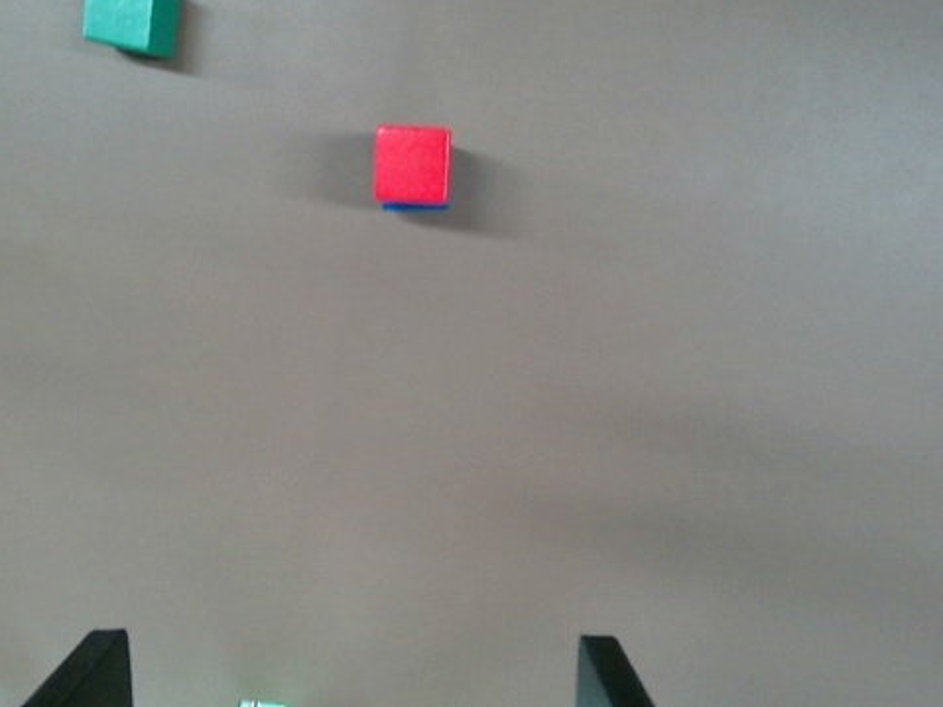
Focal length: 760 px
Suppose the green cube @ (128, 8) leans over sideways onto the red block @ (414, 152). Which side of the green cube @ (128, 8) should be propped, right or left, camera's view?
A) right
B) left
A
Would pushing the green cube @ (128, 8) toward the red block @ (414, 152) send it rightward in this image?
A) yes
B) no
A
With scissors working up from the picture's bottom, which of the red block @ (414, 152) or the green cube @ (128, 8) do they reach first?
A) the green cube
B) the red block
B
